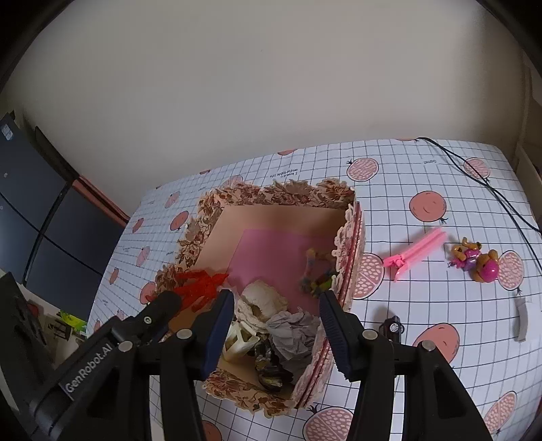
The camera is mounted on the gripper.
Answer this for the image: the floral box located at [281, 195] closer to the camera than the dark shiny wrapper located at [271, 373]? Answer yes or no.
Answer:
no
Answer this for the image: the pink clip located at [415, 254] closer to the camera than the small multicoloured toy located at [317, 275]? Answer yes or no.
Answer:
yes
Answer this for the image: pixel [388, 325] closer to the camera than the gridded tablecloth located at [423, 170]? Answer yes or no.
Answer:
yes
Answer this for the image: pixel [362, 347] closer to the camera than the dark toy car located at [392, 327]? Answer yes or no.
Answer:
yes
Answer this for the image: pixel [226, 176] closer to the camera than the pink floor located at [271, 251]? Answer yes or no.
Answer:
no
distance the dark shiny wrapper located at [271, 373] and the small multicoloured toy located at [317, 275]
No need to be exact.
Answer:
roughly 6 in
